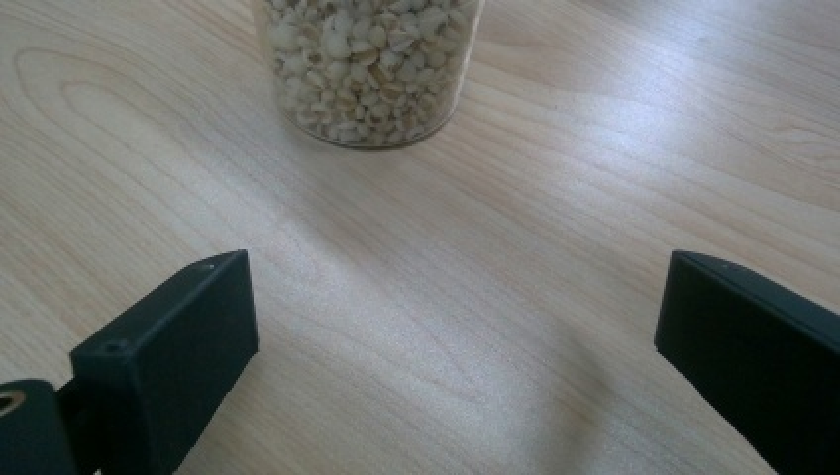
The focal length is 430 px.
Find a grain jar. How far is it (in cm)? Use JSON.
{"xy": [367, 68], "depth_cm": 11.3}
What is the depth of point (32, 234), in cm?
11.1
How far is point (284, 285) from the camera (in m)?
0.113
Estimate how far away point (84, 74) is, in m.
0.140
